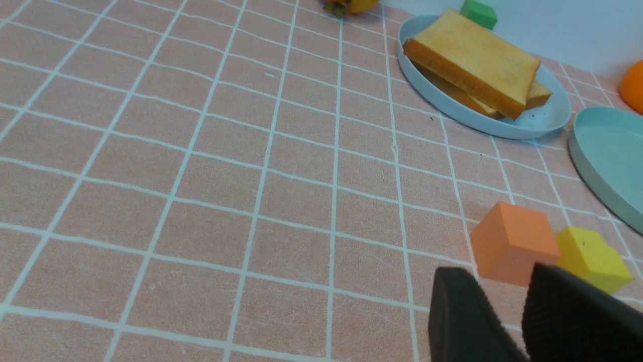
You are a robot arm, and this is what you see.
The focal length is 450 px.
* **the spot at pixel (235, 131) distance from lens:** 11.5 inches
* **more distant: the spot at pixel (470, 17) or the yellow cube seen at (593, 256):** The spot at pixel (470, 17)
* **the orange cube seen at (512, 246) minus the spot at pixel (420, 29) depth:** -8.9 inches
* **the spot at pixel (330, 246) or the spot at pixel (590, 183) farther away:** The spot at pixel (590, 183)
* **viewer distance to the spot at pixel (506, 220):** 10.7 inches
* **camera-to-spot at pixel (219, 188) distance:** 10.0 inches
